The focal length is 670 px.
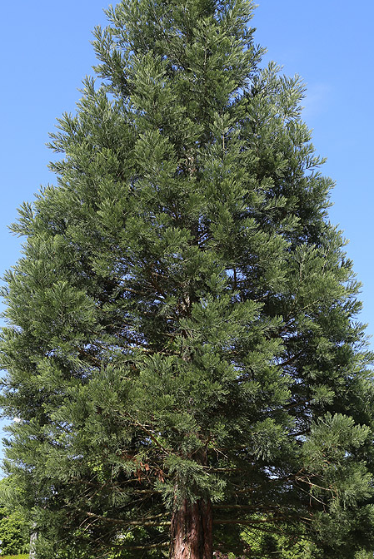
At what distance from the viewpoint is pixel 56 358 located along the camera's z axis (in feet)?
38.8

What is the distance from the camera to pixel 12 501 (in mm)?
12242

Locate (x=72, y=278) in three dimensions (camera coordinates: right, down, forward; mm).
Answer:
(-2100, -22, 12273)

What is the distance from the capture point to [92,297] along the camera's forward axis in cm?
1228

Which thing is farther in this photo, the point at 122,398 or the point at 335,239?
the point at 335,239

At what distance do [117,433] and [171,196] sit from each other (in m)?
4.18

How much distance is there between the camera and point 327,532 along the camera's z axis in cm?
1142

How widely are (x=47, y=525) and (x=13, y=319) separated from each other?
3706 mm

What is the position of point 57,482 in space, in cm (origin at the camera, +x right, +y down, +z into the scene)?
(-233, 368, 1206)

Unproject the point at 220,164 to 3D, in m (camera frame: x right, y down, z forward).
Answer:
(0.59, -2.04, 11.92)

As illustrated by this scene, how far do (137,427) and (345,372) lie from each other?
12.7ft

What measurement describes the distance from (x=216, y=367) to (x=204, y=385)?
354 mm

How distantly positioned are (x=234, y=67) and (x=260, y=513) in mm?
8936

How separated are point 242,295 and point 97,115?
4.62 m

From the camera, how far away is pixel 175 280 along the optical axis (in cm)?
1187

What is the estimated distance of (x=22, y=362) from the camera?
1239cm

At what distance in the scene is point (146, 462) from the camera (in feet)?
37.3

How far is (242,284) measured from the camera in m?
12.3

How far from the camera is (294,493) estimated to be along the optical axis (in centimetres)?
1219

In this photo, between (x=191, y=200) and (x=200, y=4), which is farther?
(x=200, y=4)
